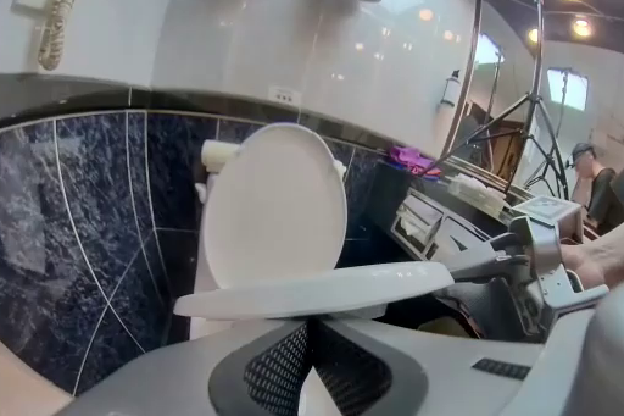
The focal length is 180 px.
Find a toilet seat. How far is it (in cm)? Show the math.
Pixel: (288, 294)
Endpoints: (311, 276), (317, 314)
Apparent size = √((317 − 311)² + (314 − 276)²) = 38 px
Physical size ≈ 1.9 cm
Depth = focal length × physical size ÷ apparent size = 180 × 1.9 ÷ 38 = 9.0 cm
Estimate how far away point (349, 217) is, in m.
0.781
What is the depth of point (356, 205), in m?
0.760
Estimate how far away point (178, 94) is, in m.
0.401
